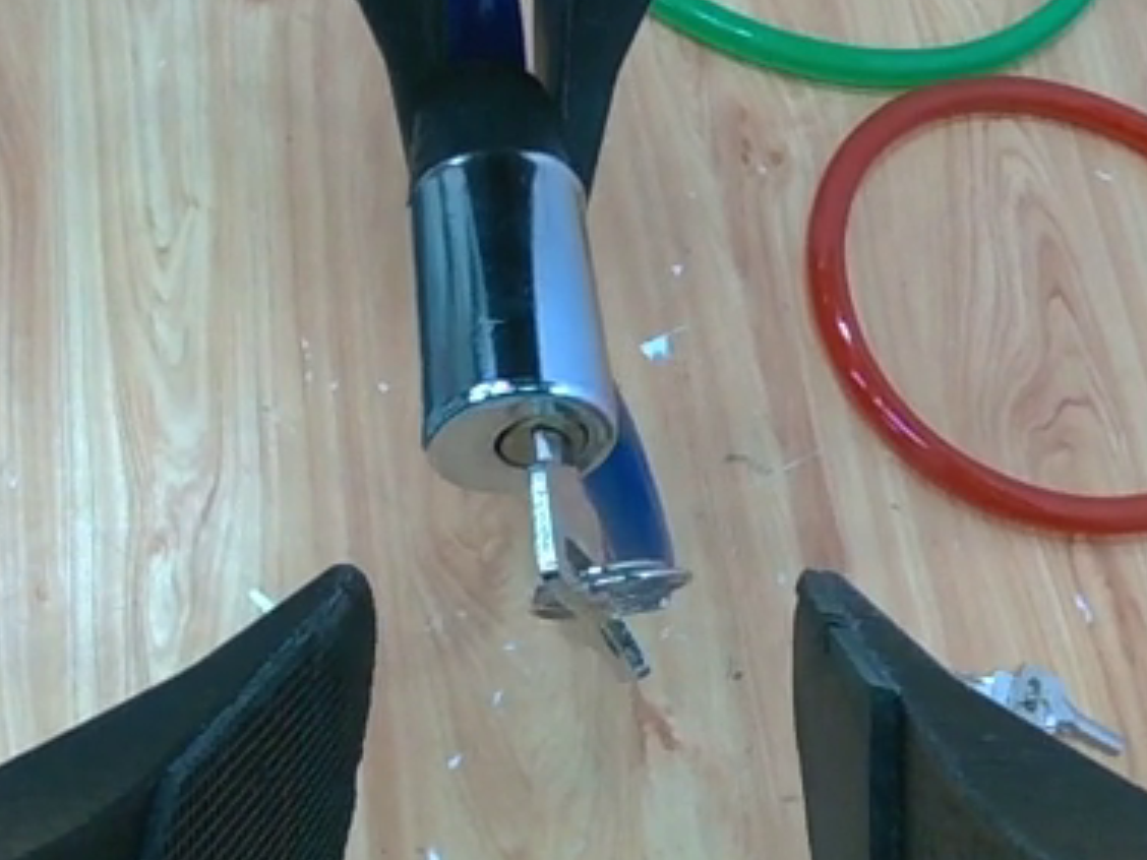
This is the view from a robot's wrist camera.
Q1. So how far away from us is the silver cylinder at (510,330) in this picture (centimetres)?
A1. It's about 15.9 centimetres away.

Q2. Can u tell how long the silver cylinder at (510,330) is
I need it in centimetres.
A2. close to 4.3 centimetres

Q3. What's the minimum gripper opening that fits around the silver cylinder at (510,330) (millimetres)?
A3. Roughly 23 millimetres.

